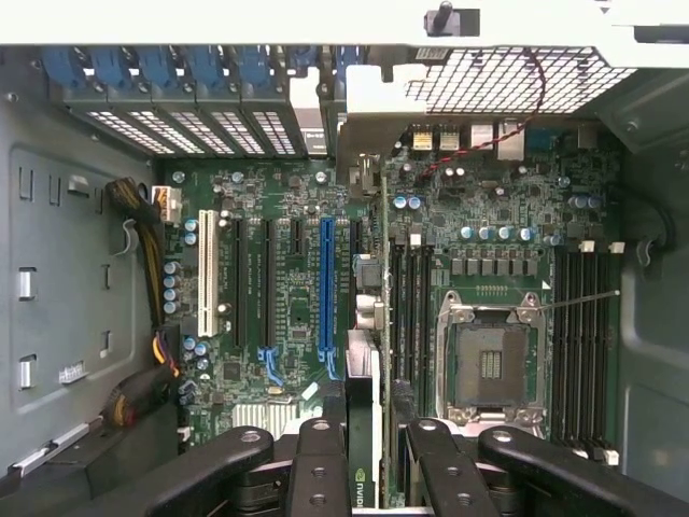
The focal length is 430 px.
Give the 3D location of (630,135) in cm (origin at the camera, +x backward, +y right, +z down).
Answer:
(-23.4, 16.1, -7.2)

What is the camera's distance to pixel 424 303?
0.29m

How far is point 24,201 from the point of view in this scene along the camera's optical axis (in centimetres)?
17.6

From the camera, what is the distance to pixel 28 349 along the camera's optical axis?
0.18m

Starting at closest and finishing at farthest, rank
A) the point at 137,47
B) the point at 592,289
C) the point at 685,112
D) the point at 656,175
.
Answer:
the point at 137,47, the point at 685,112, the point at 656,175, the point at 592,289

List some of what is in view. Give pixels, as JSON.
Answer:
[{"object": "gpu", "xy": [381, 322]}]

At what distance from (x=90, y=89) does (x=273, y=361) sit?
0.623ft

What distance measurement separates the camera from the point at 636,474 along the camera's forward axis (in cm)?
27.9

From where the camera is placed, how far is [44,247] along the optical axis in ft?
0.62

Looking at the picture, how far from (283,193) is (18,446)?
19.7 cm

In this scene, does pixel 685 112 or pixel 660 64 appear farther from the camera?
pixel 685 112

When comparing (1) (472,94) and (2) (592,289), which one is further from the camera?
(2) (592,289)

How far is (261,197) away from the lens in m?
0.29

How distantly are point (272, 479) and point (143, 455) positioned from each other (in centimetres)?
18.0

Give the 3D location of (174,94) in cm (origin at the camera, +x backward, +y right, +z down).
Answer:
(-18.7, -7.5, -7.5)

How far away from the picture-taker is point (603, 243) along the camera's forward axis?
0.28 m

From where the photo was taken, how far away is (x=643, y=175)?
0.895 ft

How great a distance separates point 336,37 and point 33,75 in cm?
13.4
